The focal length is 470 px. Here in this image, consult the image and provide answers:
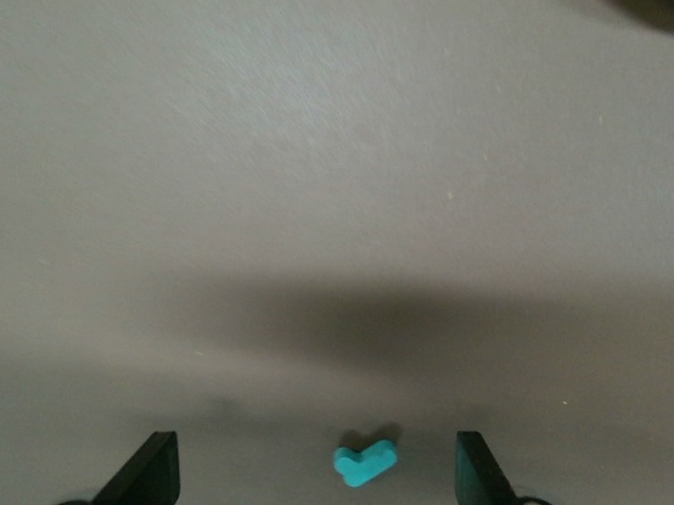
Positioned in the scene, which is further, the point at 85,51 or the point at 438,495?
the point at 438,495

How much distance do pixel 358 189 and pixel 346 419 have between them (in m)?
0.101

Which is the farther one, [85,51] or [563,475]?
[563,475]

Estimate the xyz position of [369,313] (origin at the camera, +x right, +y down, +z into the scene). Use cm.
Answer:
(1.4, 2.6, 20.3)

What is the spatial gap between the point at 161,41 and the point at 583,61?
17.0 cm

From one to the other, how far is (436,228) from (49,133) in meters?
0.163

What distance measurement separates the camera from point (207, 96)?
192 mm

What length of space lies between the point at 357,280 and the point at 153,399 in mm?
104

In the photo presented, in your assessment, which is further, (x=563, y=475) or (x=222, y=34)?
(x=563, y=475)

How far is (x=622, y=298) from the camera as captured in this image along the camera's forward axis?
20.1 cm

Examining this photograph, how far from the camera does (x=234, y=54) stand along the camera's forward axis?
0.624 feet

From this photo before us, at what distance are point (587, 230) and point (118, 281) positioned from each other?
20.0cm

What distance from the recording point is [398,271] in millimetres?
200

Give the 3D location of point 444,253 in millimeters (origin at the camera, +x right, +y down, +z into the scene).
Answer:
(46, 1, 199)

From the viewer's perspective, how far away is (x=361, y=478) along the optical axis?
20.3 cm

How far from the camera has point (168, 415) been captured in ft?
0.685

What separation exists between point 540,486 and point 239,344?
0.153 meters

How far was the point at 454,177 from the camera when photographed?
195 mm

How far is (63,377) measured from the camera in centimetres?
20.7

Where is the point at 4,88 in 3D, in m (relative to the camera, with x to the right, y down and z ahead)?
(-0.133, -0.066, 0.192)

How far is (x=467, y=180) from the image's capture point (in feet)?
0.641
